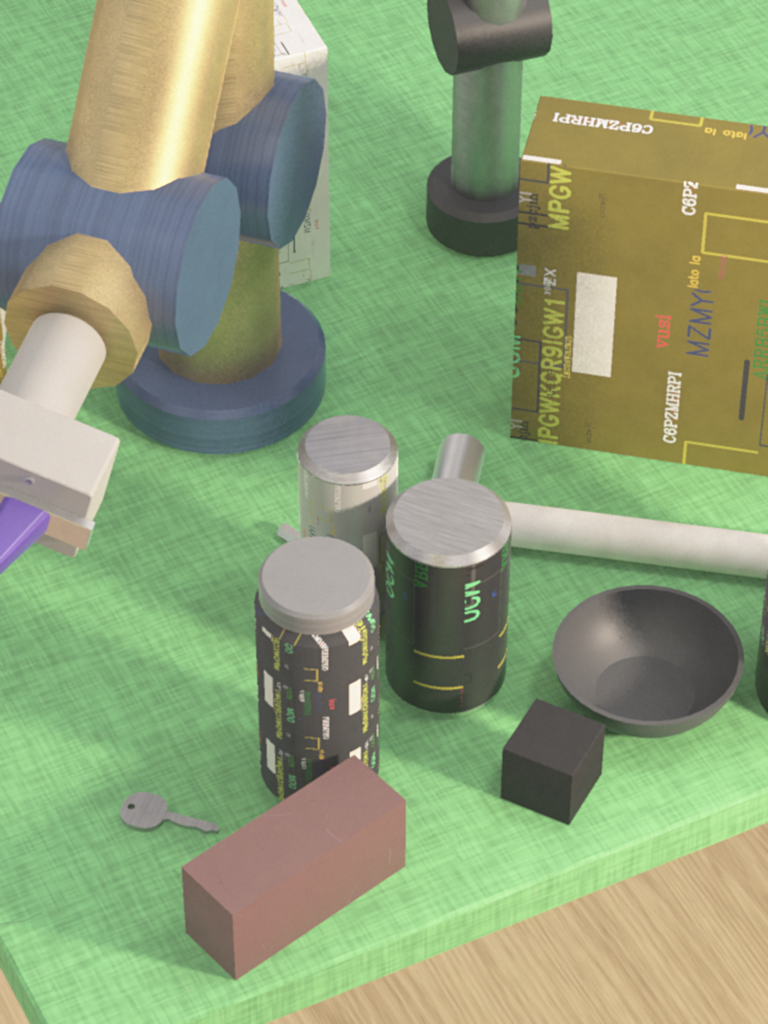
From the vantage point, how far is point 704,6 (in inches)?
89.58

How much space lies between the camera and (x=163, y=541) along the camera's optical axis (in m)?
1.911

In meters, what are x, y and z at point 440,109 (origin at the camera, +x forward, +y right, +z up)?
(2.195, 0.037, 0.263)

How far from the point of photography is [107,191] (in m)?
1.742

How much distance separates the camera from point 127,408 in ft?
6.468

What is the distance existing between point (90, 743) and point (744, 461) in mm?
422

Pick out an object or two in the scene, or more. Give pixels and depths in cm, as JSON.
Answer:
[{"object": "block", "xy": [552, 761], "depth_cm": 174.0}, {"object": "jar", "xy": [316, 661], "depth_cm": 168.0}]

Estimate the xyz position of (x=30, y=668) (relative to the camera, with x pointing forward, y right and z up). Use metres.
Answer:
(1.841, -0.194, -0.086)

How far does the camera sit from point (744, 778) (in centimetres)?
178.5

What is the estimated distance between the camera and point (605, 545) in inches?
74.19

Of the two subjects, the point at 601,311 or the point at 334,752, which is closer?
the point at 334,752

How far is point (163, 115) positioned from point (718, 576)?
0.418 meters

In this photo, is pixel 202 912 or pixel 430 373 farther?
pixel 430 373

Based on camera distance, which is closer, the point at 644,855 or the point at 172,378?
the point at 644,855

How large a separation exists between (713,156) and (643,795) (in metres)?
0.350

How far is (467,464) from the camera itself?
75.61 inches

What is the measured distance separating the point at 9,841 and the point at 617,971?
1.143m

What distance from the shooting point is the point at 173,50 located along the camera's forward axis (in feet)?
5.671
